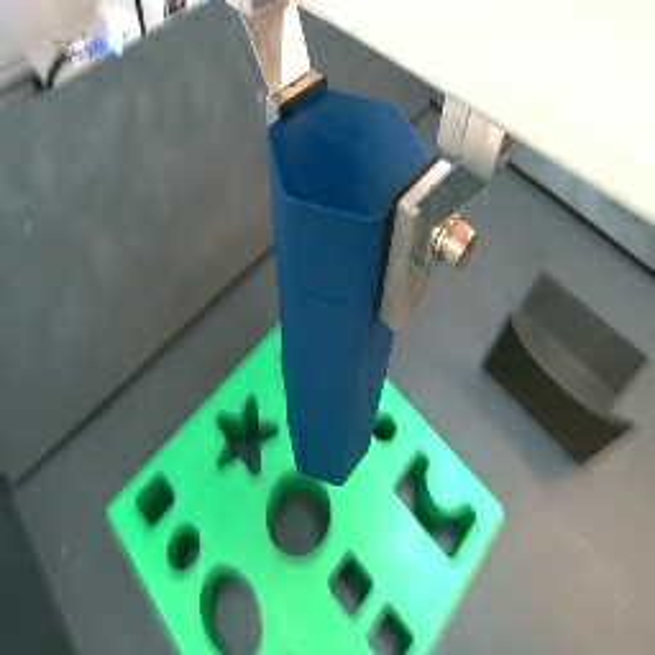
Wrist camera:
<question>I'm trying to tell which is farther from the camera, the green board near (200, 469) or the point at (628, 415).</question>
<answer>point at (628, 415)</answer>
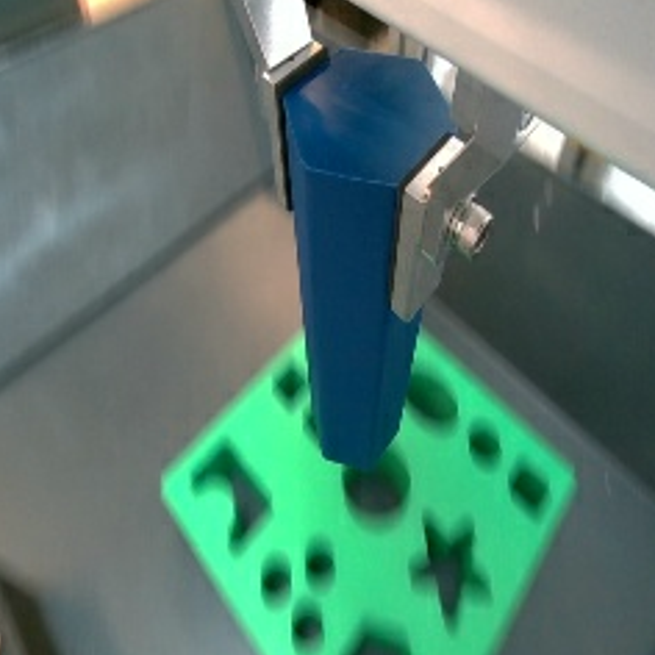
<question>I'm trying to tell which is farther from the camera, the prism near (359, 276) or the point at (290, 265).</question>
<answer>point at (290, 265)</answer>
